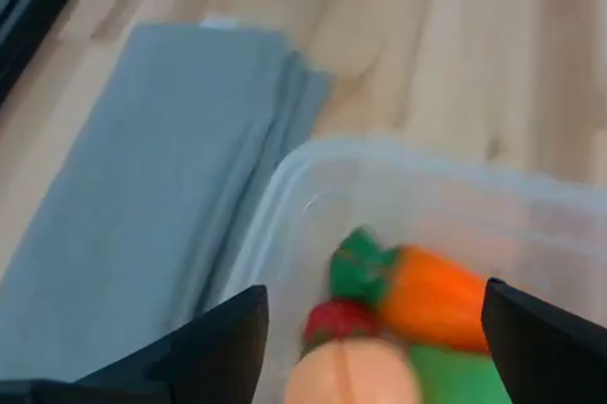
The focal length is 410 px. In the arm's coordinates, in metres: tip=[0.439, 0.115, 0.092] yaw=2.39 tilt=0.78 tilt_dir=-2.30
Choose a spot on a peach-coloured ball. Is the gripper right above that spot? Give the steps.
Peach-coloured ball: at (351, 400)
Spot straight below the gripper: (364, 335)
Error right in the image ≈ -0.005 m
Error up in the image ≈ -0.024 m
Image right, in the arm's axes = (cos(yaw), sin(yaw)) = (cos(2.39), sin(2.39)) = (-0.731, 0.683)
Image up, in the arm's axes = (-sin(yaw), cos(yaw)) = (-0.683, -0.731)
Move = error right × image right + error up × image up = -0.005 × (-0.731, 0.683) + (-0.024) × (-0.683, -0.731) = (0.020, 0.014) m
New position = tip + move = (0.439, 0.115) + (0.020, 0.014) = (0.459, 0.129) m
Distance to move = √(0.020² + 0.014²) = 0.024 m
Lined up (within 0.02 m)? 0.024 ≥ 0.02, so no
